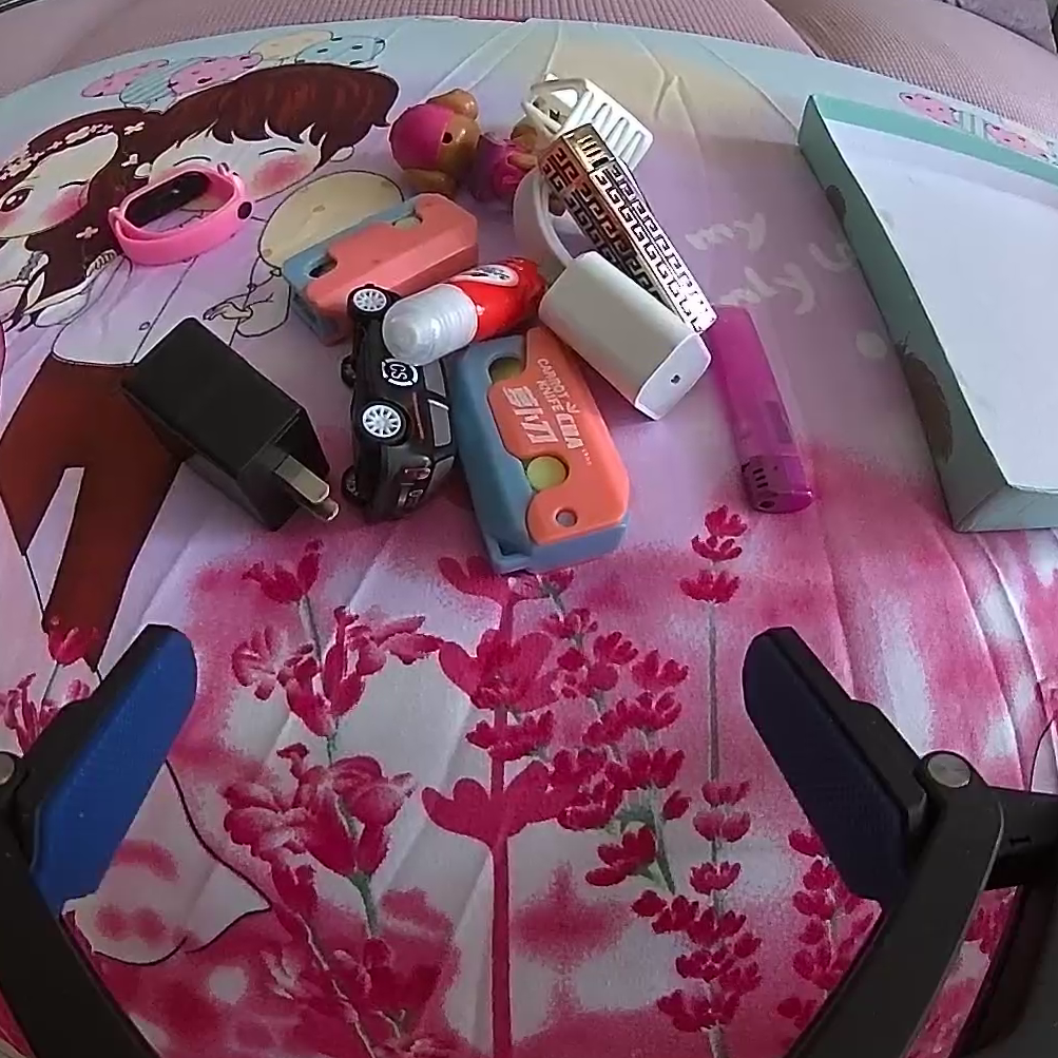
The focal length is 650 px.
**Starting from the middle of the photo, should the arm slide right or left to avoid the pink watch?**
Right.

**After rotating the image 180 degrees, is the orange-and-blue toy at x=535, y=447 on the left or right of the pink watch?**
Left.

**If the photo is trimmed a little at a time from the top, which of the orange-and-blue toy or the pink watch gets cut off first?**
The pink watch.

